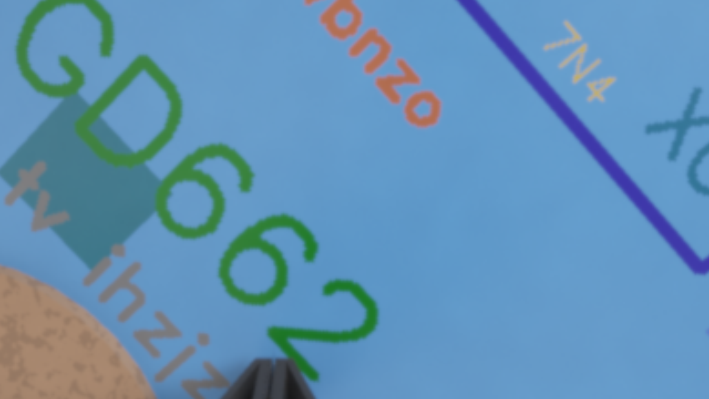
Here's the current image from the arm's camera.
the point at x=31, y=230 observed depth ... 0.162 metres
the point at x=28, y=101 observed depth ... 0.156 metres
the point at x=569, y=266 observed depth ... 0.151 metres
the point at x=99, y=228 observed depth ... 0.160 metres
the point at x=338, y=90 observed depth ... 0.149 metres
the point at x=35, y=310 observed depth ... 0.161 metres
